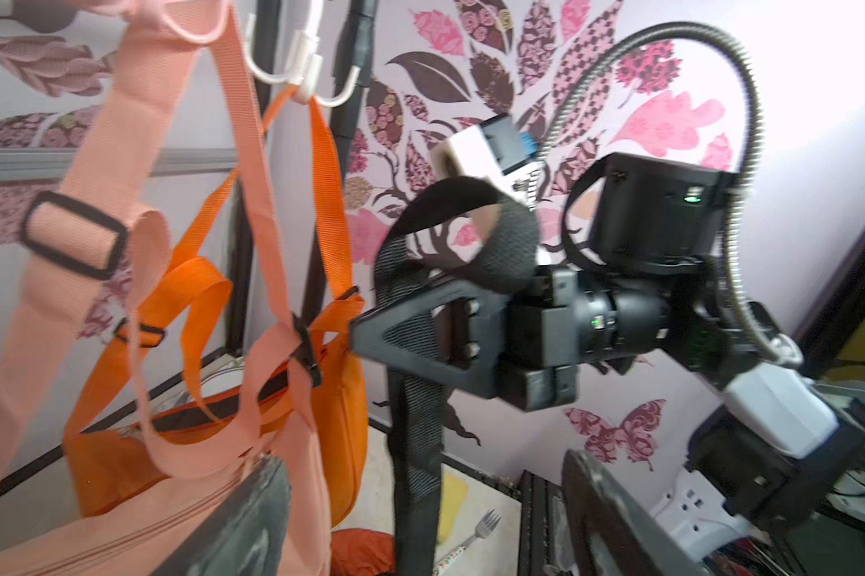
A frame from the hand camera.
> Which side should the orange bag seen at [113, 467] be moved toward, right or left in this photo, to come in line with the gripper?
right
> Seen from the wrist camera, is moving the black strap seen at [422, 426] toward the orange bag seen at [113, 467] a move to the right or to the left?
left
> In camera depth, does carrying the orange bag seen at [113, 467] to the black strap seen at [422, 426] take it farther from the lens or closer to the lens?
closer
